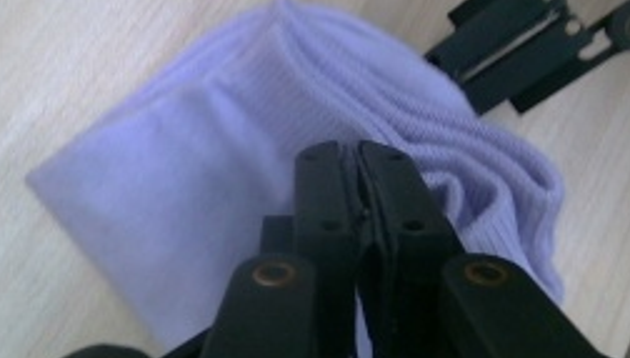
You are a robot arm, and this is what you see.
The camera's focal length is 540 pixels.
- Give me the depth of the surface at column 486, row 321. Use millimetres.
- 62 mm
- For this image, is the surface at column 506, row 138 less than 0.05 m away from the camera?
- No
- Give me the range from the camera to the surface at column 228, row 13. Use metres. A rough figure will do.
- 0.13 m
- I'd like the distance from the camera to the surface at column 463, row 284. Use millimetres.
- 68 mm
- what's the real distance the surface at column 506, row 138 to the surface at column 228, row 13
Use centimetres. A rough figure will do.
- 7 cm
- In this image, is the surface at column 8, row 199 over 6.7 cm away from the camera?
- Yes
